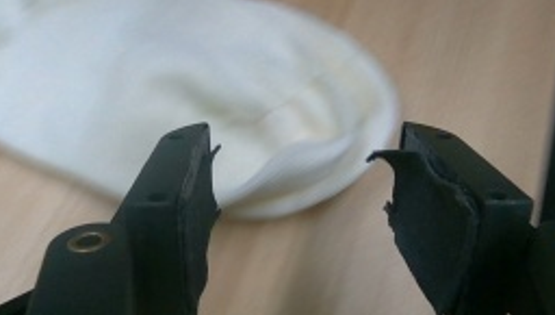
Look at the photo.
Measured from the camera, the closer of the spot at pixel 462,5 and the spot at pixel 334,309 is the spot at pixel 334,309.
The distance from the camera to the spot at pixel 428,18 is 19.0 cm.
The difference in camera distance, the spot at pixel 499,105 minus the spot at pixel 465,196, is 10.6 cm.
A string stretched from the spot at pixel 280,79 to the spot at pixel 334,309 would measure 8.0 cm.
The spot at pixel 523,31 appears at a camera distance of 18.8 cm.
